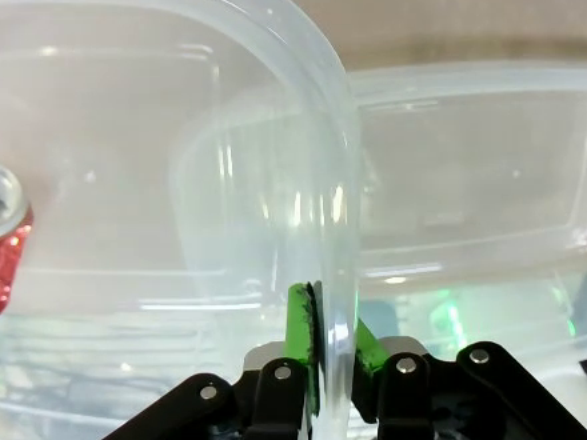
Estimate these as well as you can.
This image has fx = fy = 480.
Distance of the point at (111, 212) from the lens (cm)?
34.5 centimetres
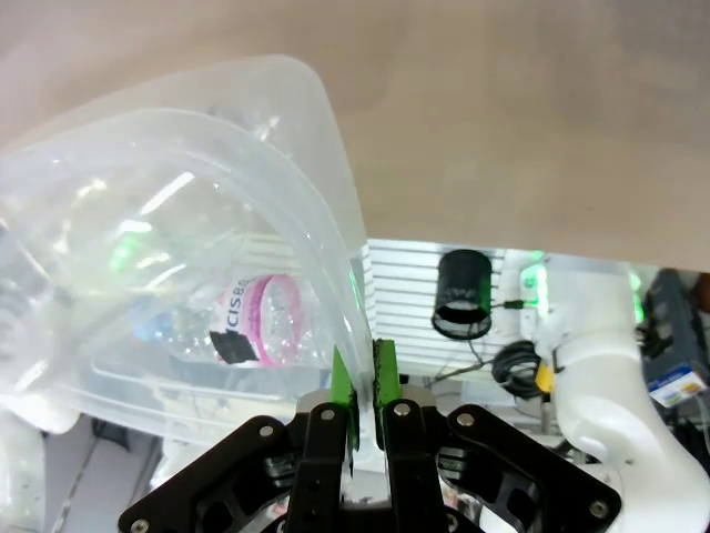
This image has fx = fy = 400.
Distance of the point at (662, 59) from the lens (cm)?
18.9 centimetres
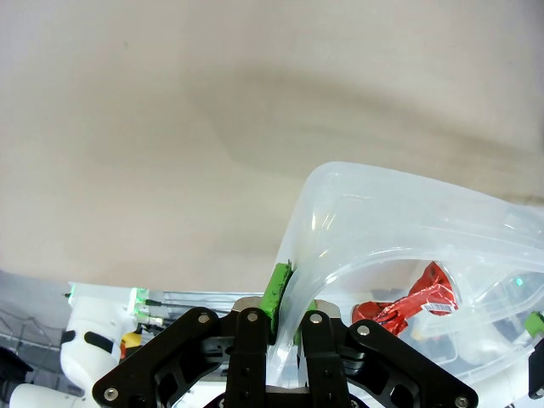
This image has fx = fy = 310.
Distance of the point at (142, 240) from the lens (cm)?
36.2 centimetres
